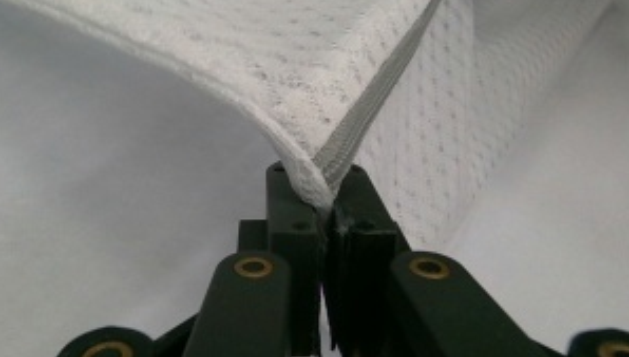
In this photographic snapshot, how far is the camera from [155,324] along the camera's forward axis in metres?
0.112

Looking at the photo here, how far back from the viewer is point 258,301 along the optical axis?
0.065 meters

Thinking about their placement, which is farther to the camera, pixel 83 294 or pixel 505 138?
pixel 505 138

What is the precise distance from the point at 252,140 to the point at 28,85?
0.209 ft

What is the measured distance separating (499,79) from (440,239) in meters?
0.086

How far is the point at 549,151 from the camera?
211 millimetres

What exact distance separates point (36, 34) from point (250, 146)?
0.222ft

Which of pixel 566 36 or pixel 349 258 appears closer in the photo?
pixel 349 258

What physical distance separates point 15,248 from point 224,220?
53mm

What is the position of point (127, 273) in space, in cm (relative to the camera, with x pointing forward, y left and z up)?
(11.3, 4.8, -2.4)

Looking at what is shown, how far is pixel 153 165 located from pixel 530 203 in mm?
150

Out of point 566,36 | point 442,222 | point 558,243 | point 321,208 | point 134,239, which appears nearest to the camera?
point 321,208

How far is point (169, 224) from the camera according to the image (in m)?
0.122

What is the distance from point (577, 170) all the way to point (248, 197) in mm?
158

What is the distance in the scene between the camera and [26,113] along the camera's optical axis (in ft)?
0.373

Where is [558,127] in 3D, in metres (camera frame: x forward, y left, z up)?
(0.219, -0.109, 0.023)

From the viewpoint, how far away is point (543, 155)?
0.208m

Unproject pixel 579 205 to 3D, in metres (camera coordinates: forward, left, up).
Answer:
(0.208, -0.113, -0.012)

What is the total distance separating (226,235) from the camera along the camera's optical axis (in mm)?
128

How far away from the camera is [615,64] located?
0.256 m

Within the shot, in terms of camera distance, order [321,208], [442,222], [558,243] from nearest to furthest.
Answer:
[321,208]
[442,222]
[558,243]

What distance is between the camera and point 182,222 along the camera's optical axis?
123 mm

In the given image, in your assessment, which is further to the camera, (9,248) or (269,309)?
(9,248)
